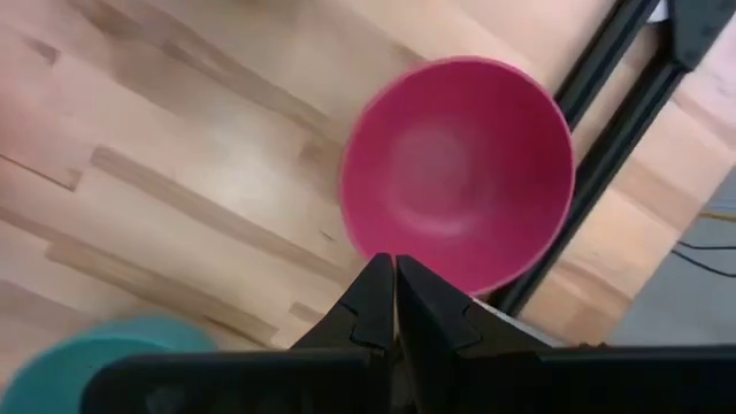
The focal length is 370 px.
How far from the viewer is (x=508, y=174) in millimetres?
279

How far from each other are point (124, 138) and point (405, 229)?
0.217 m

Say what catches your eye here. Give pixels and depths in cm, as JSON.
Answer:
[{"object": "magenta bowl", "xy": [458, 173], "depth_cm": 29.7}]

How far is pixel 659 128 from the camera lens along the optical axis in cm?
31.0

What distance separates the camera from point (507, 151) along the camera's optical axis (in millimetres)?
273

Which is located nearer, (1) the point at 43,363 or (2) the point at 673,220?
(1) the point at 43,363

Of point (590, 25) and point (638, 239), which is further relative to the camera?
point (638, 239)

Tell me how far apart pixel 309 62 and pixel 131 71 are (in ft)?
0.409

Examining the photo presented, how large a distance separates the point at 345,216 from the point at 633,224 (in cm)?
26.9

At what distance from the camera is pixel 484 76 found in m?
0.231

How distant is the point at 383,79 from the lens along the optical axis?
28.2cm

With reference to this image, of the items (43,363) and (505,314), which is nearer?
(43,363)

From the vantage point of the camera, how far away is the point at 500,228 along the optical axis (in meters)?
0.280

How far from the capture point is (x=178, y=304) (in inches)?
11.87

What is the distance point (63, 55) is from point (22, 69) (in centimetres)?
2.9

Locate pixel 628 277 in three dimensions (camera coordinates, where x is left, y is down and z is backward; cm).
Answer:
(-24.3, 6.7, -34.3)

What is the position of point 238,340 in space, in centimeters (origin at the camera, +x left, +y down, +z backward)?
(10.7, 11.5, -31.5)

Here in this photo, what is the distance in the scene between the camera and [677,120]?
31.1cm
